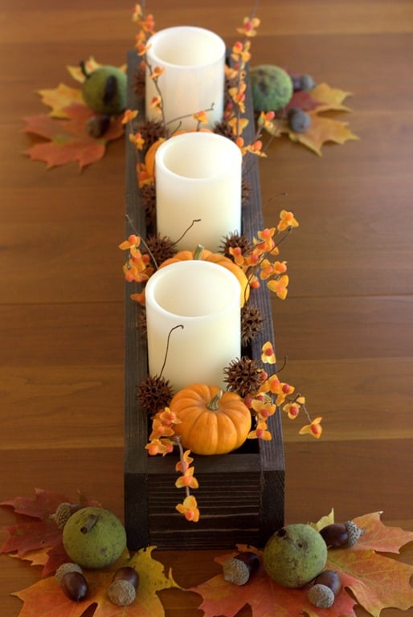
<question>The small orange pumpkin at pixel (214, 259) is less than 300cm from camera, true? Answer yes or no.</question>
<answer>yes</answer>
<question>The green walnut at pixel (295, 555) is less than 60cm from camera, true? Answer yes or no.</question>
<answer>no</answer>
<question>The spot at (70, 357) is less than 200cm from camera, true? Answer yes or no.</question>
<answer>yes</answer>
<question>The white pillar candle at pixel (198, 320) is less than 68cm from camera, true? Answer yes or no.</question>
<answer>no</answer>
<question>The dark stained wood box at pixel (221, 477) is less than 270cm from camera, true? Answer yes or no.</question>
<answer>yes</answer>
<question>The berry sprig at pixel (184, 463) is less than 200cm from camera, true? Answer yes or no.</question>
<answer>yes</answer>
